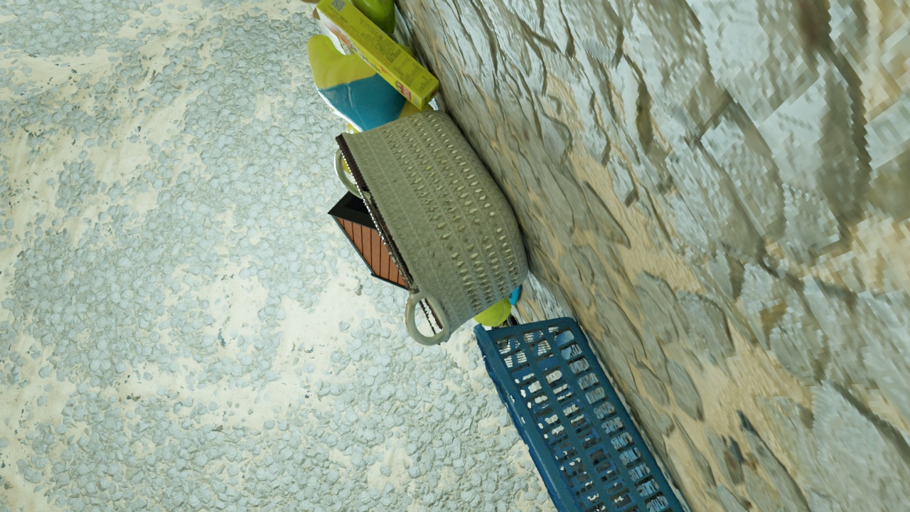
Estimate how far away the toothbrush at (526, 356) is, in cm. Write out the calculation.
Opposite edges: (530, 322), (530, 401)
Real span across the view ≈ 12.8 cm
Apparent span = 401 - 322 = 79 px
Focal length ≈ 650 px
Depth = focal length · real span / apparent span = 650 · 12.8 / 79 = 105.3 cm
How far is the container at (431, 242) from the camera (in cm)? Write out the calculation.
Opposite edges: (393, 121), (476, 315)
Real span across the view ≈ 22.8 cm
Apparent span = √((476 - 393)² + (315 - 121)²) = 211 px
Depth = focal length · real span / apparent span = 650 · 22.8 / 211 = 70.2 cm
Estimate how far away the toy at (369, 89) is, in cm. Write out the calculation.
Opposite edges: (310, 36), (402, 117)
Real span across the view ≈ 15.1 cm
Apparent span = √((402 - 310)² + (117 - 36)²) = 123 px
Depth = focal length · real span / apparent span = 650 · 15.1 / 123 = 79.8 cm
